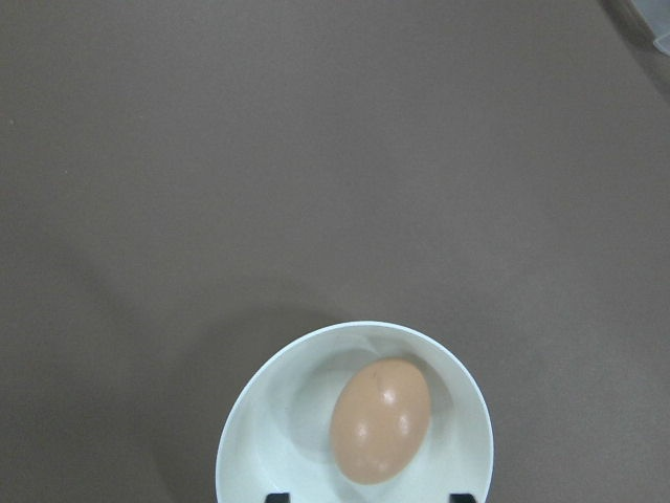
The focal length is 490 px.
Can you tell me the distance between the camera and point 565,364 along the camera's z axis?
27.2 cm

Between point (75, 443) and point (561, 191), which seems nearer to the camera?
point (75, 443)

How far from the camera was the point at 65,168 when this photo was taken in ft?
0.731

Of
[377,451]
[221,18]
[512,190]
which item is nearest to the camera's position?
[377,451]

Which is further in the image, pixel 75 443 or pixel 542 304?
pixel 542 304

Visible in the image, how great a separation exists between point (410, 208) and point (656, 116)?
0.526ft

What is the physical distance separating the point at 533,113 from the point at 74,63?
0.233 meters

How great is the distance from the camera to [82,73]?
224mm

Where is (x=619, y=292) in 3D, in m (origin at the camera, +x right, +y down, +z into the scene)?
(0.163, 0.022, 0.279)

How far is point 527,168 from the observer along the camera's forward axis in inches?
10.51

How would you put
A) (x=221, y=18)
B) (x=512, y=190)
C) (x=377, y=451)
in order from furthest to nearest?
1. (x=512, y=190)
2. (x=221, y=18)
3. (x=377, y=451)

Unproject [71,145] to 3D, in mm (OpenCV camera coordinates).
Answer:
(-121, -50, 223)

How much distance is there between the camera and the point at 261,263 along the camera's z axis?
0.240 metres

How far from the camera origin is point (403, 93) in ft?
0.831

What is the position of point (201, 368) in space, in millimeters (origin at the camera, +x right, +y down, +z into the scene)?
(-65, 55, 235)

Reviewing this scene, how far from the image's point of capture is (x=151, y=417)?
23.0cm

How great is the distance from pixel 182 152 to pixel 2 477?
0.169 m

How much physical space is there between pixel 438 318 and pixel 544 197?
90 mm

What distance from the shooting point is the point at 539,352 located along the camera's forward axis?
269 millimetres

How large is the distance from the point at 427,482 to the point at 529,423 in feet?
0.232

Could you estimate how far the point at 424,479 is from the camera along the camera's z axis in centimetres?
24.0

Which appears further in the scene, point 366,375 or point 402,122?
point 402,122

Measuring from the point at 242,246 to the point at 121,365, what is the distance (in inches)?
3.09
